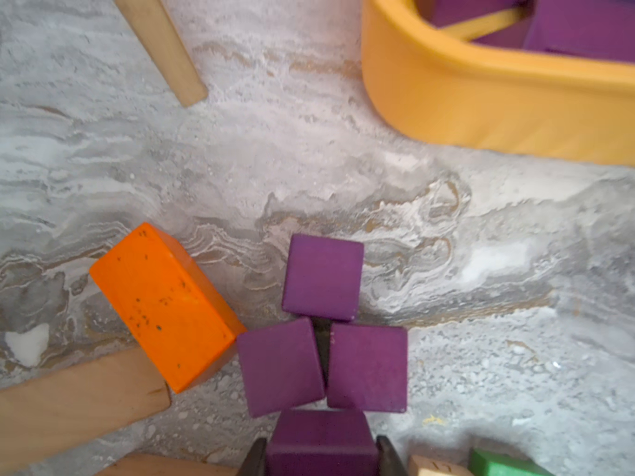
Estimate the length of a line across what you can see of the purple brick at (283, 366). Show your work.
Actual size ≈ 2.9 cm
Edge pixels: (242, 375), (319, 359)
Size in pixels = √((319 - 242)² + (375 - 359)²) = 79 px
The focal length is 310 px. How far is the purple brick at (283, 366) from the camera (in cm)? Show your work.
Depth = focal length × actual size / size in pixels = 310 × 2.9 / 79 = 11.4 cm
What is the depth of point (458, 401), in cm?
14.1
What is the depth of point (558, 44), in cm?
14.8
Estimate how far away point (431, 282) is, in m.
0.150
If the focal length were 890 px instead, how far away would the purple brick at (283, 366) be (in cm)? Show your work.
Depth = focal length × actual size / size in pixels = 890 × 2.9 / 79 = 32.7 cm
